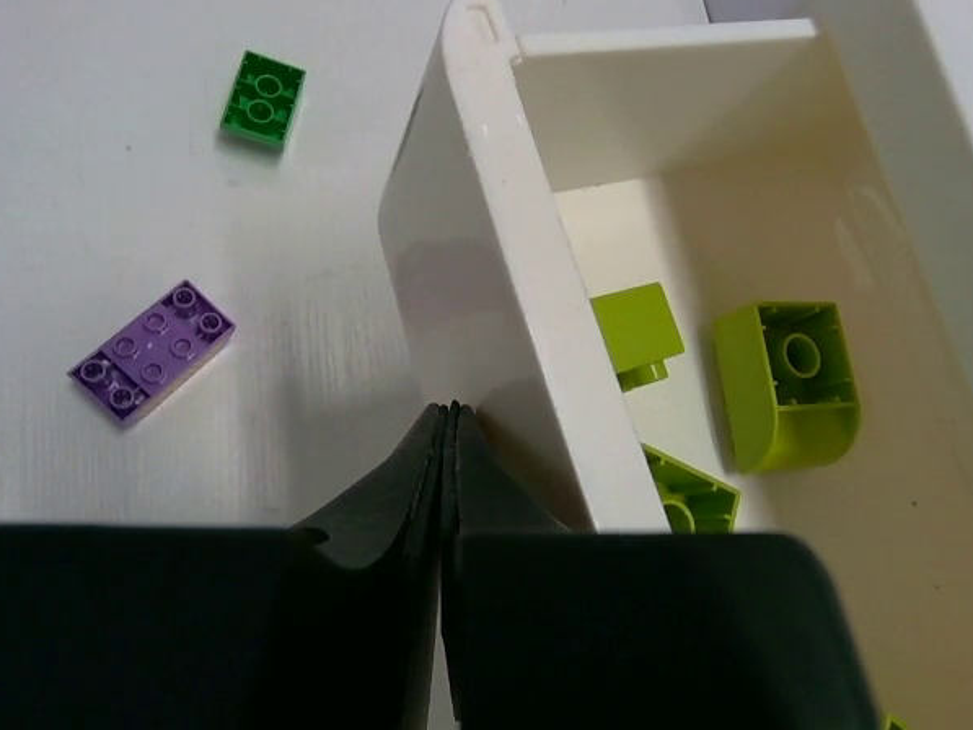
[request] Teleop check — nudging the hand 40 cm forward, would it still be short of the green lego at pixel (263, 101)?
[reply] no
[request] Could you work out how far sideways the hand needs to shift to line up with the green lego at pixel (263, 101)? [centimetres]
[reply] From here, 10 cm to the left.
